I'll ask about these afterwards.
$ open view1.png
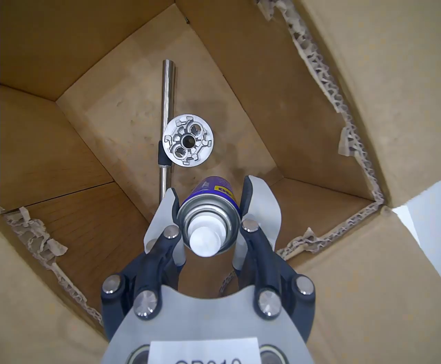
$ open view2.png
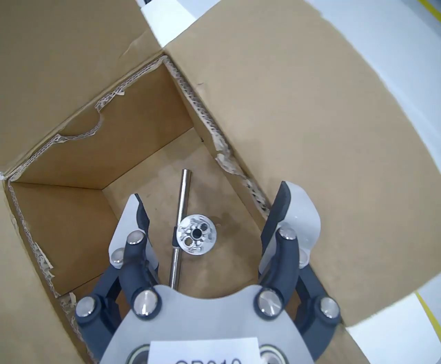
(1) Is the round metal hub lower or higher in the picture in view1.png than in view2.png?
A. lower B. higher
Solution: B
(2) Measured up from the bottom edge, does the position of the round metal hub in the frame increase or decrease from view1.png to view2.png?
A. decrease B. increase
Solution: A
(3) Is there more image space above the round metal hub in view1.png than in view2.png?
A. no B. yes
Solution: A
